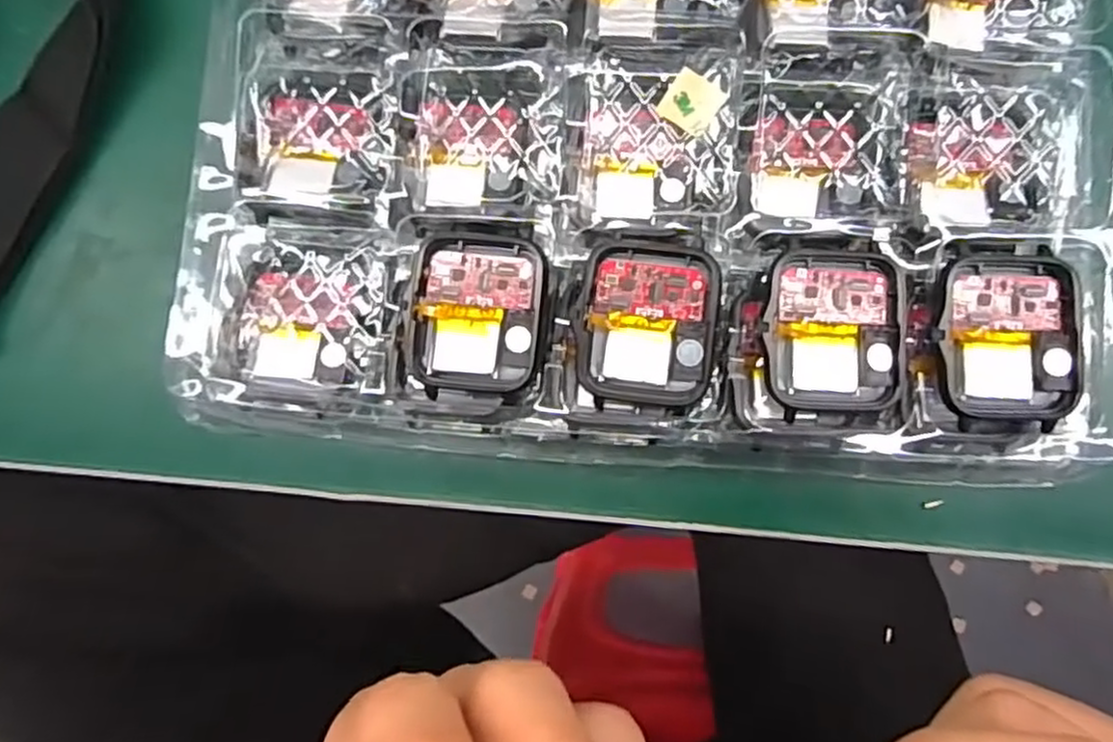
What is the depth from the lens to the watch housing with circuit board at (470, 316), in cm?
20.3
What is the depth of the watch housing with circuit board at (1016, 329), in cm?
19.1
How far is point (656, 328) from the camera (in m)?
0.193
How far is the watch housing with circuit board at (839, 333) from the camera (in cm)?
19.6
